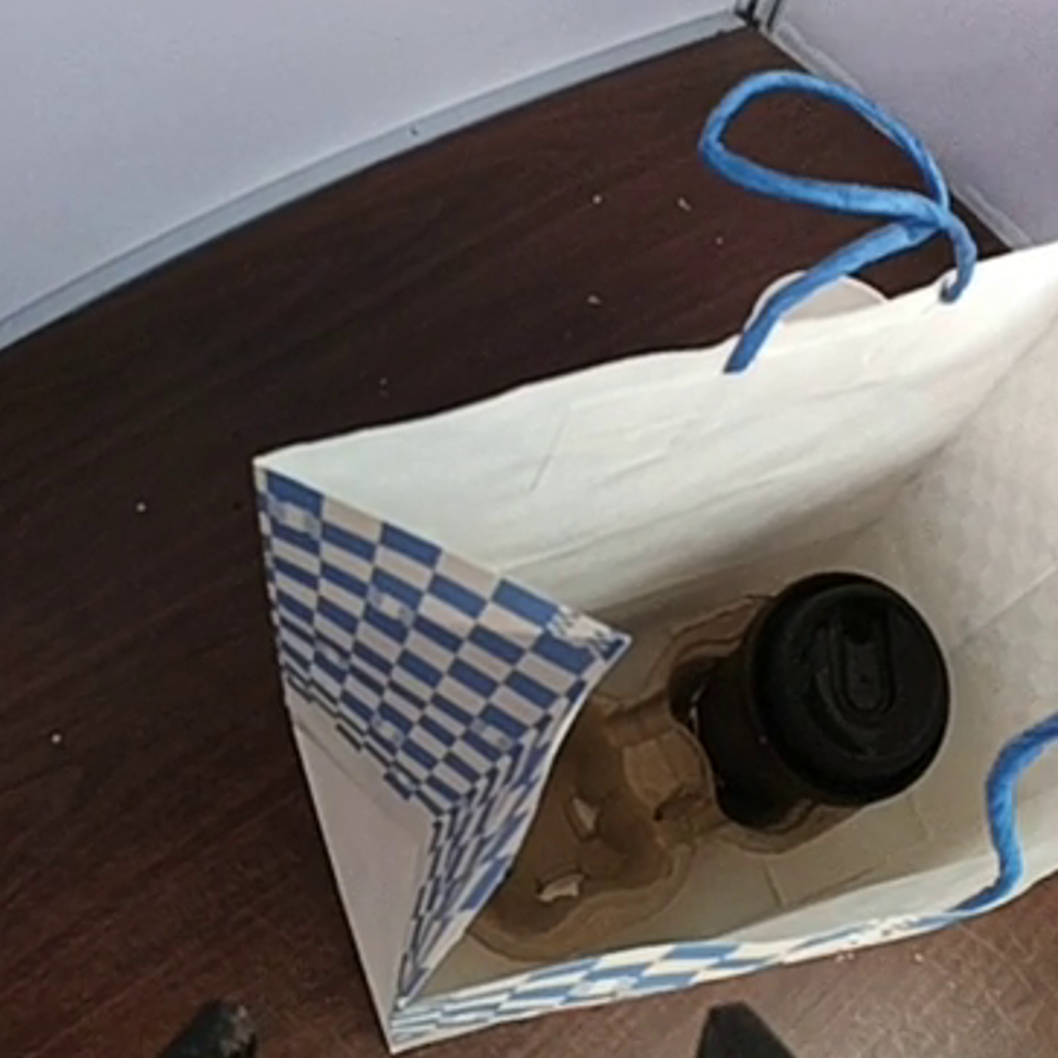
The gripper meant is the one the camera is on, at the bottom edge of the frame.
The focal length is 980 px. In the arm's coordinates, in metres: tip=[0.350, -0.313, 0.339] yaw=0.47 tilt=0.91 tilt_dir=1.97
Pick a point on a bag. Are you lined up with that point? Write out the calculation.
Bag: at (1018, 443)
Going straight down, the gripper lands at: (405, 1030)
Gap right in the image ≈ 0.217 m
Gap up in the image ≈ 0.189 m
Image right, in the arm's axes = (cos(yaw), sin(yaw)) = (cos(0.47), sin(0.47)) = (0.892, 0.453)
Image up, in the arm's axes = (-sin(yaw), cos(yaw)) = (-0.453, 0.892)
Move = gap right * image right + gap up * image up = 0.217 * (0.892, 0.453) + 0.189 * (-0.453, 0.892) = (0.108, 0.267) m
New position = tip + move = (0.350, -0.313) + (0.108, 0.267) = (0.458, -0.046) m
Length of the move = sqrt(0.108^2 + 0.267^2) = 0.288 m
Lined up (within 0.02 m)? 0.288 >= 0.02, so no
